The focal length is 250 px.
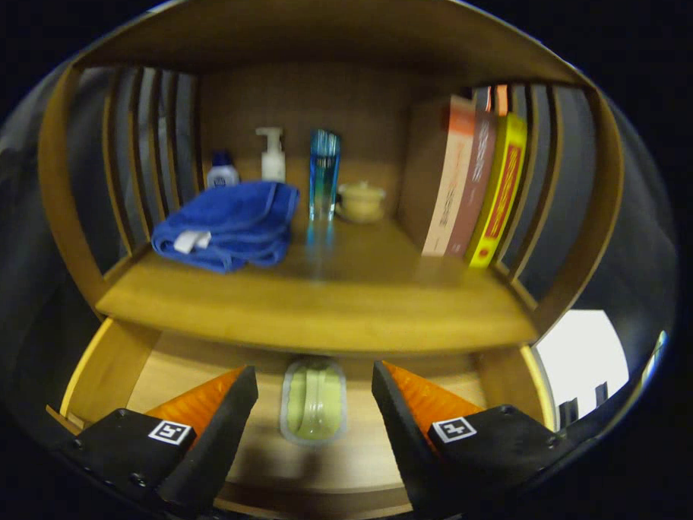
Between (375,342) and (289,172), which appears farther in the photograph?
(289,172)

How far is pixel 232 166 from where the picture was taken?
443 millimetres

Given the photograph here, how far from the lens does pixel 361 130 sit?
1.433ft

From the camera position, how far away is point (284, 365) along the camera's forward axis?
1.031 ft

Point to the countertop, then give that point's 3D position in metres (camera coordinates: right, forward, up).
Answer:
[355,309], at (0.011, 0.261, -0.060)

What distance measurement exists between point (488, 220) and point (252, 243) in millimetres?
340

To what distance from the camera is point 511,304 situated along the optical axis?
289mm

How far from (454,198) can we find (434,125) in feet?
0.454

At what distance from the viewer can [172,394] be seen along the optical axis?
23.3 centimetres

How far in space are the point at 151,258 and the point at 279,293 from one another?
22.5 cm

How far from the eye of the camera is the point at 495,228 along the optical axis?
0.340 meters

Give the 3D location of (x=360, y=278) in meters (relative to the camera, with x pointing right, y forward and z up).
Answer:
(0.018, 0.313, -0.027)

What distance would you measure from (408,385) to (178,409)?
0.114 meters

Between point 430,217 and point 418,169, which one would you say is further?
point 418,169

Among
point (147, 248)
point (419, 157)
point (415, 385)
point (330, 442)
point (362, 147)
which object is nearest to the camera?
point (415, 385)

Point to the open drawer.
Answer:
[128,369]

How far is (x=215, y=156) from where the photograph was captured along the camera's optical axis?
1.346 ft

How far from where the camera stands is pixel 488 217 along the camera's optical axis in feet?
1.084

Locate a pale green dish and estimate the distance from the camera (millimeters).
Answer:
(314, 401), 241 millimeters

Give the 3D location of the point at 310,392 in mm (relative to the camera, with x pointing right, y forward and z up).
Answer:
(-38, 249, -177)
